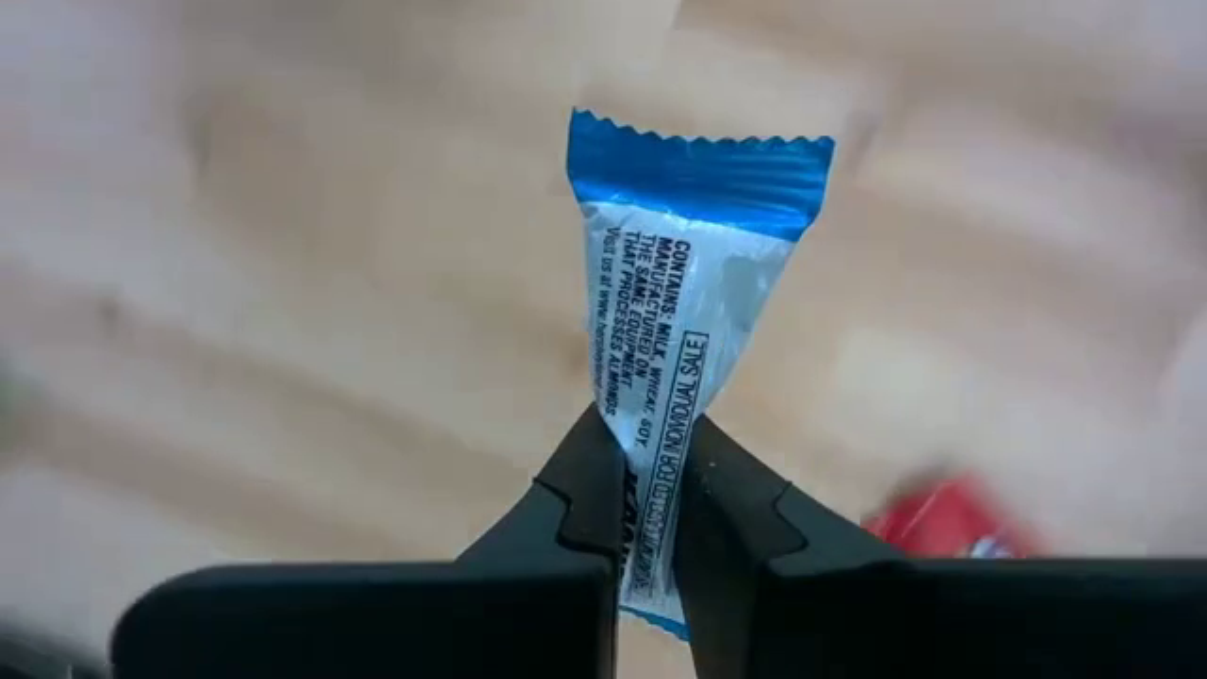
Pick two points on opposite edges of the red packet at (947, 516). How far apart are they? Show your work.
Real size ≈ 4.4 cm
Edge pixels: (870, 516), (1006, 516)
Apparent size = 1006 − 870 = 136 px
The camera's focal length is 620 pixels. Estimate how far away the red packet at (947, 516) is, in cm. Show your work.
Distance = focal length × real size ÷ apparent size = 620 × 4.4 ÷ 136 = 20.1 cm
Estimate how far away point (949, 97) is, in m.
0.196
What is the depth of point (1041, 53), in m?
0.193
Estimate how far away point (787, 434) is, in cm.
21.0
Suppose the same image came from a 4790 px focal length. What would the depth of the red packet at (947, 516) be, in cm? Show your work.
Distance = focal length × real size ÷ apparent size = 4790 × 4.4 ÷ 136 = 155.0 cm
